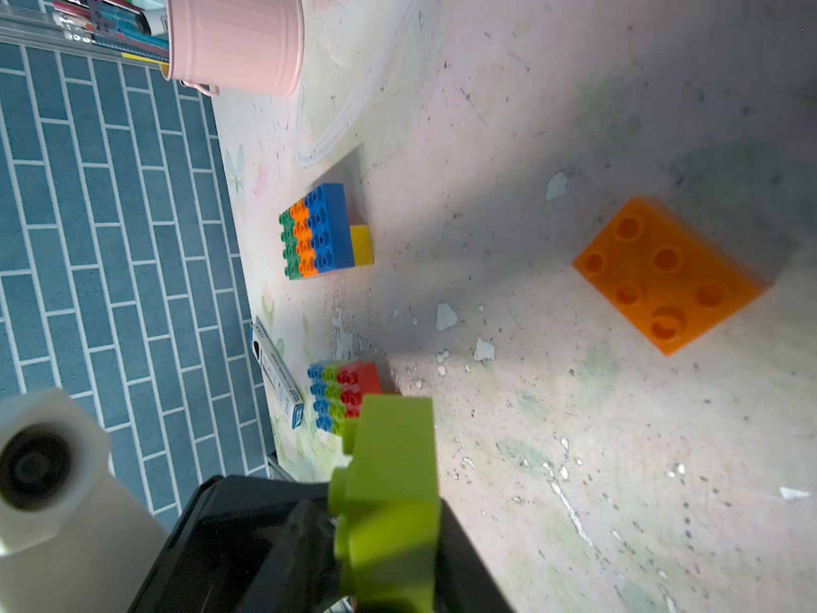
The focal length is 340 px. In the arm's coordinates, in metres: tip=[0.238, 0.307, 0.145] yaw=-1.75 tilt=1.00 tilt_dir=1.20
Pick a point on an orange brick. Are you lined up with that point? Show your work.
Orange brick: at (676, 286)
Going straight down, the gripper lands at: (598, 384)
Error right in the picture ≈ 0.024 m
Error up in the picture ≈ 0.051 m
Picture right, in the arm's axes = (cos(yaw), sin(yaw)) = (cos(-1.75), sin(-1.75)) = (-0.178, -0.984)
Picture up, in the arm's axes = (-sin(yaw), cos(yaw)) = (0.984, -0.178)
Move = error right × picture right + error up × picture up = 0.024 × (-0.178, -0.984) + 0.051 × (0.984, -0.178) = (0.046, -0.033) m
New position = tip + move = (0.238, 0.307) + (0.046, -0.033) = (0.284, 0.274) m
Distance to move = √(0.046² + (-0.033)²) = 0.057 m
Lined up (within 0.02 m)? 0.057 ≥ 0.02, so no
